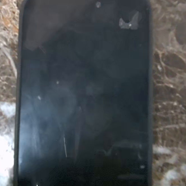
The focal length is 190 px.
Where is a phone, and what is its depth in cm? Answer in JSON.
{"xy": [84, 99], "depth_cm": 10.5}
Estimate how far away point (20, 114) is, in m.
0.11
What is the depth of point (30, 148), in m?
0.10
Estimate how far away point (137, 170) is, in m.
0.10
